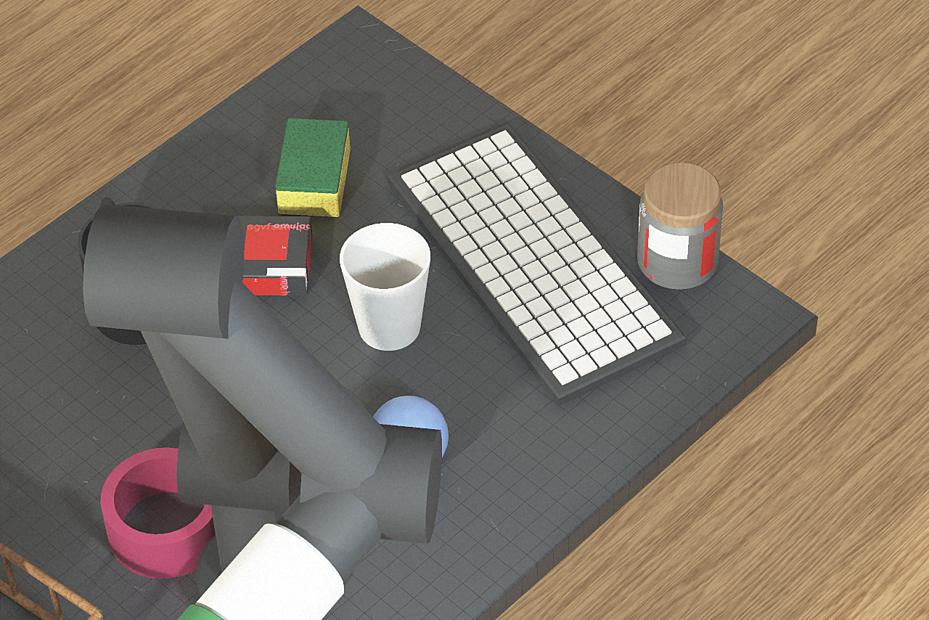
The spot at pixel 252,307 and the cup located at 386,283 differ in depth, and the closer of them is the spot at pixel 252,307.
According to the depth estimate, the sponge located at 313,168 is 8 feet from the camera.
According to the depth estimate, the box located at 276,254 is 7 feet from the camera.
